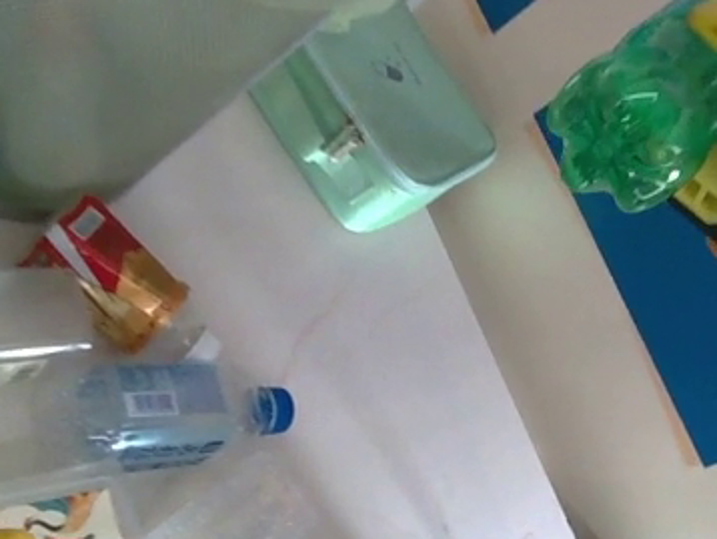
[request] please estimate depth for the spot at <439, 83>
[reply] 0.828 meters
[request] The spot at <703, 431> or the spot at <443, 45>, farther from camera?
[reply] the spot at <443, 45>
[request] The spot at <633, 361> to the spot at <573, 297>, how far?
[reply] 0.094 meters
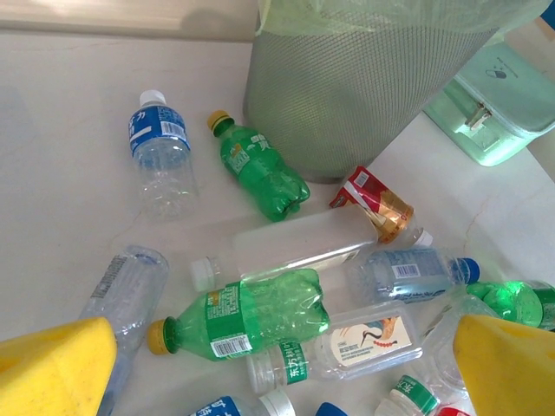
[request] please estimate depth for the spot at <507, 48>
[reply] 0.641 meters
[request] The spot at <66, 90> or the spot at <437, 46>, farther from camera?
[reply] the spot at <66, 90>
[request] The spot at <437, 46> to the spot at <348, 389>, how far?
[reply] 0.333 meters
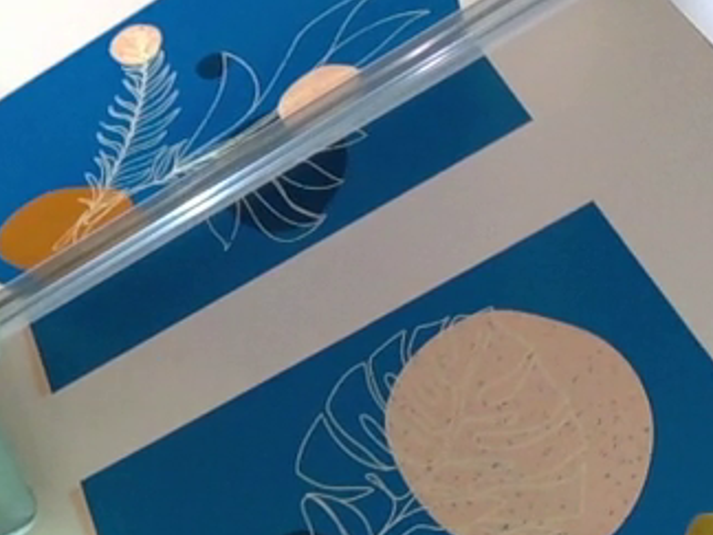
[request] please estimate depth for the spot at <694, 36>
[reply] 0.948 meters
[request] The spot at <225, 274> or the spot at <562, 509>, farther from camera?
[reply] the spot at <225, 274>
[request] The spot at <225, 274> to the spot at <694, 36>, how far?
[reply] 0.554 meters
